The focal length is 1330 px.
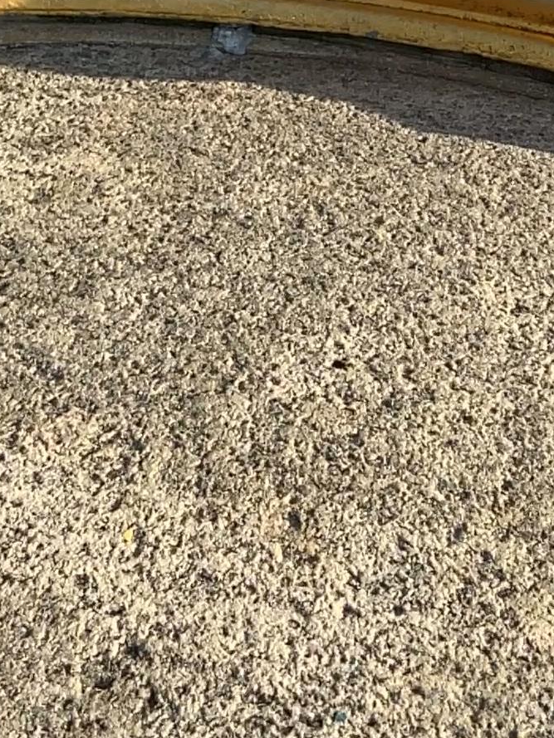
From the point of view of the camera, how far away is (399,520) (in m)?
0.55

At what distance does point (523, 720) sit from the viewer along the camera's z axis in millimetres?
480

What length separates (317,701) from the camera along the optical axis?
48 cm

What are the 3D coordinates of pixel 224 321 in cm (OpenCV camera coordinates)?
(-3, -2, 64)

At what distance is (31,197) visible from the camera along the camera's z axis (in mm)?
718

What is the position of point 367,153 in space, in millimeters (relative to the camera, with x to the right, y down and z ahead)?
(53, -126, 767)

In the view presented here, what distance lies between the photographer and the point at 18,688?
0.48 m

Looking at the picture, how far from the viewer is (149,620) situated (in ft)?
1.66

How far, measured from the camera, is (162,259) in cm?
68

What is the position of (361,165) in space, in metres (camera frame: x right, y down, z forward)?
(0.05, -0.12, 0.76)

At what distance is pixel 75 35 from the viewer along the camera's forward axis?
2.81 ft

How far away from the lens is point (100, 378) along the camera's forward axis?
1.99 feet
